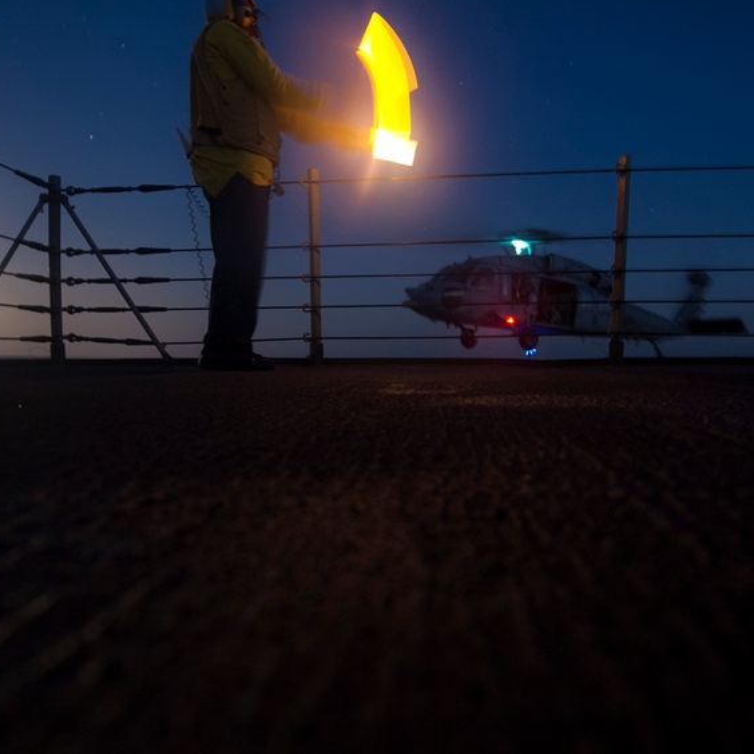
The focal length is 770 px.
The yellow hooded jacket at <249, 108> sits 11.5 feet from the camera.
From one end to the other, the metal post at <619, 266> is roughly 4.0 feet.
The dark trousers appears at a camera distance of 11.6 feet.
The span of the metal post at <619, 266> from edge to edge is 0.2 feet.
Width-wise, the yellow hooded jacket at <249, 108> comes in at 2.0 feet.
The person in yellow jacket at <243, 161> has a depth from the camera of 11.4 feet.
